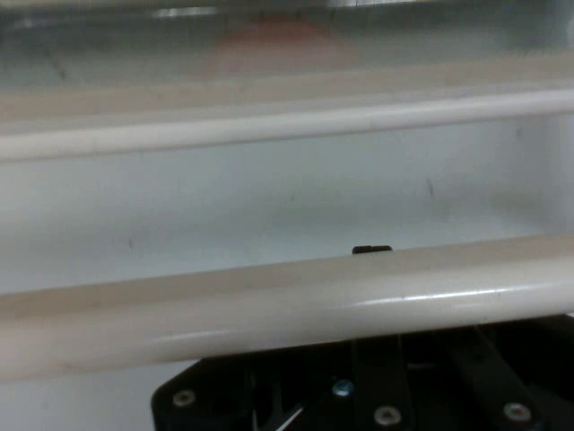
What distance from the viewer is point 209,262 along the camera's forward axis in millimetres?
259

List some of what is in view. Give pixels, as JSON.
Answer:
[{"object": "black linkage", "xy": [377, 399]}, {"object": "door glass", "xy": [270, 198]}, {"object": "pale handle bar", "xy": [287, 314]}]
